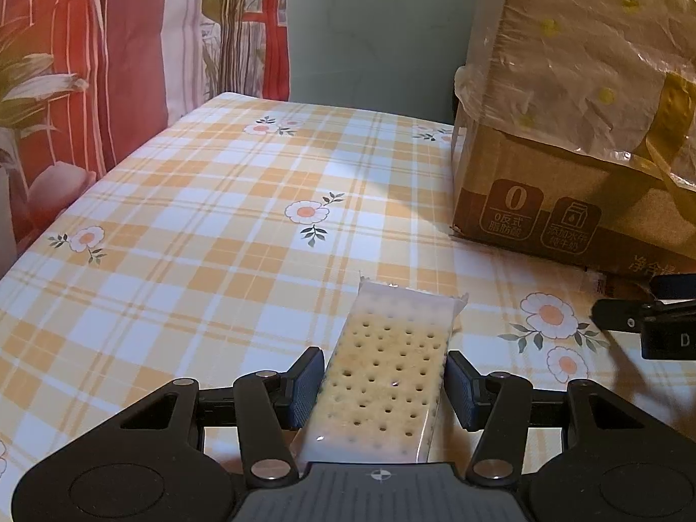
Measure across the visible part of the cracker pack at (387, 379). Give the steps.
Physical size ~ 4.4 cm
Edges: (327, 365), (440, 392)
Apparent size = sqrt((440 - 327)**2 + (392 - 365)**2) = 116 px
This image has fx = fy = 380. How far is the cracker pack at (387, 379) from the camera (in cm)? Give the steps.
Distance from the camera = focal length * physical size / apparent size = 380 * 4.4 / 116 = 14.4 cm
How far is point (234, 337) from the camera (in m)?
0.17
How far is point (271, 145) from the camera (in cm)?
33.7
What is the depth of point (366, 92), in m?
1.23
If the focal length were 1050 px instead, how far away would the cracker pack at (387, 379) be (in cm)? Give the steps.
Distance from the camera = focal length * physical size / apparent size = 1050 * 4.4 / 116 = 39.8 cm
